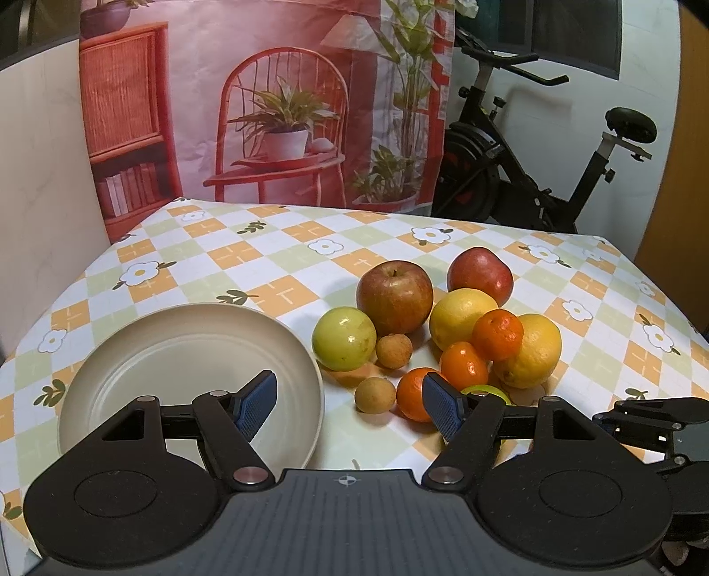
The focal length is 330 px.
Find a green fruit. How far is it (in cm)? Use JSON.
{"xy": [345, 335], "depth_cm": 23.1}
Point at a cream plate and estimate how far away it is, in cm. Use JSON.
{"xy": [176, 355], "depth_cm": 24.5}
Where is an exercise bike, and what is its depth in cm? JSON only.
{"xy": [471, 191], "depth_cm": 131.9}
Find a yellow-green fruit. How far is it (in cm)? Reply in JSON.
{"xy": [535, 363], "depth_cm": 20.9}
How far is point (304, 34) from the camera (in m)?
0.683
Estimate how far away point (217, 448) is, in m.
0.068
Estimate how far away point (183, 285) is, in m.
0.334
